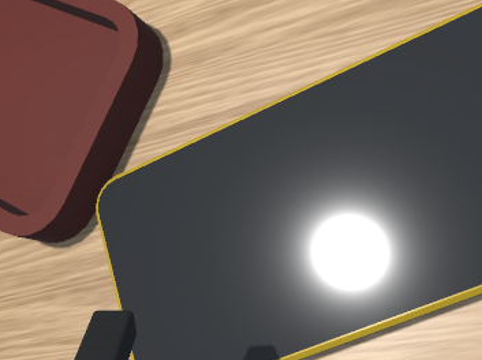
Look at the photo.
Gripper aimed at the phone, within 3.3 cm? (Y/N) Y.
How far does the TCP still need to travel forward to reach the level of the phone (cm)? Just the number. 5
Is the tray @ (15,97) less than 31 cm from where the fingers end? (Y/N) Y.
